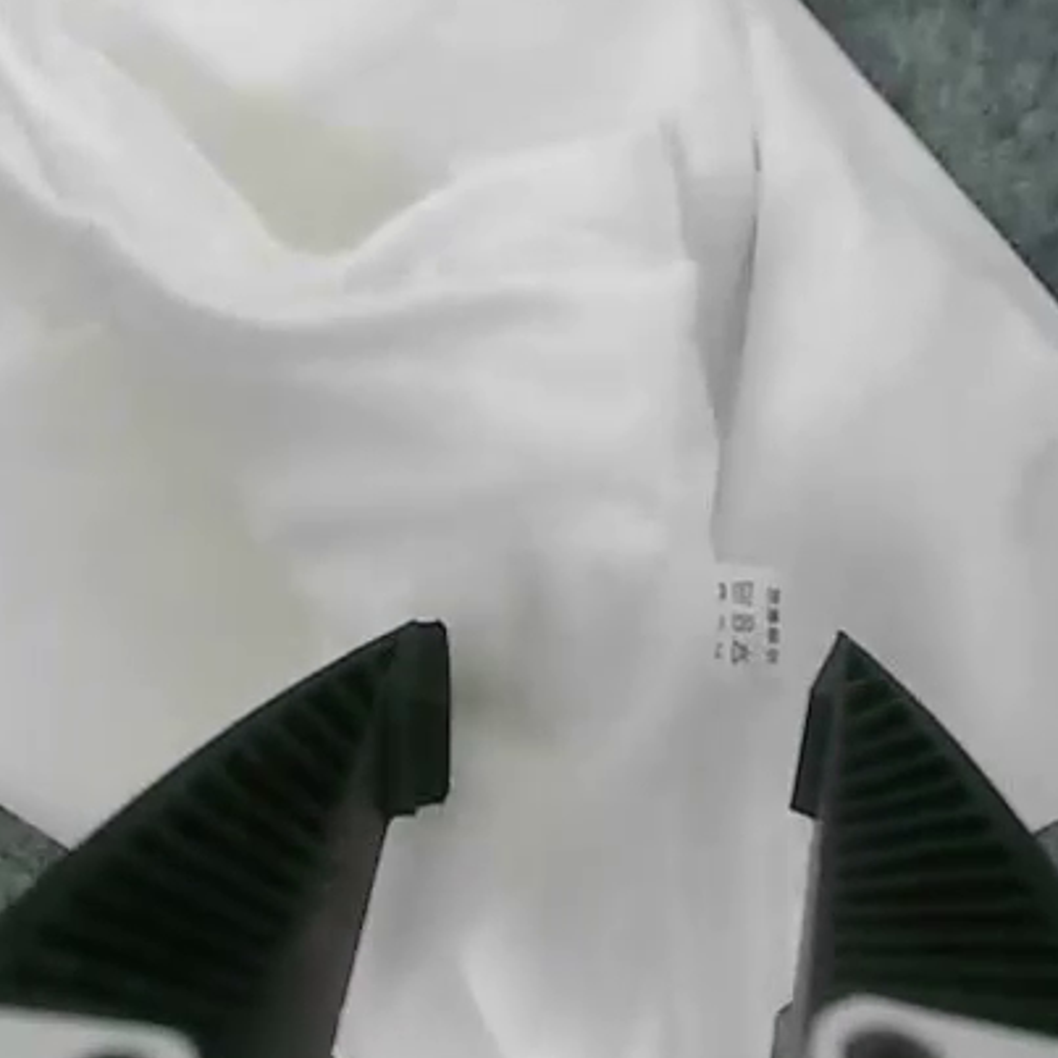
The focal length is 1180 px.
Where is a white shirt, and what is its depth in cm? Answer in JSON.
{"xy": [318, 363], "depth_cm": 12.8}
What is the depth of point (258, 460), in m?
0.14
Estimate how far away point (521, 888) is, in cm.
14.1
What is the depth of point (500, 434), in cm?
12.6
